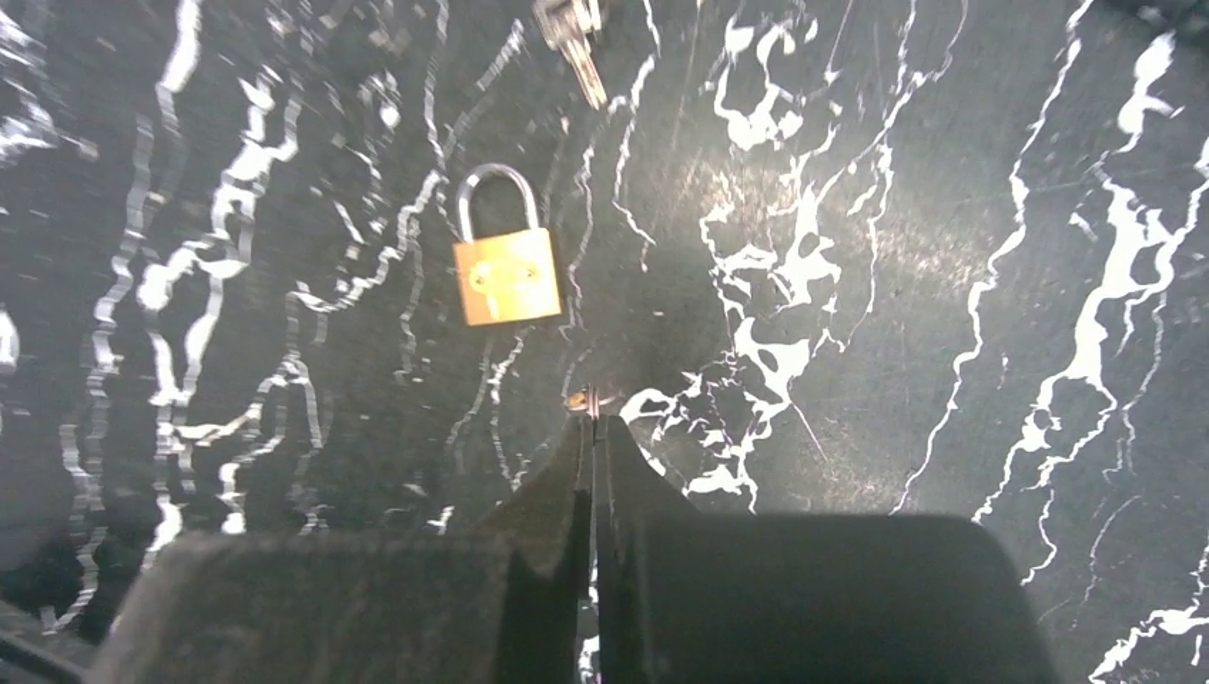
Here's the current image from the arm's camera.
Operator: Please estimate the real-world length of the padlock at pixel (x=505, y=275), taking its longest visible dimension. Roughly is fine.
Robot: Approximately 6 cm.
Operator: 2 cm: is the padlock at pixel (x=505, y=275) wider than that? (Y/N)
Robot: Y
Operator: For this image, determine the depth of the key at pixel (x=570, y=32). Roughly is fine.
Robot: Close to 22 cm.
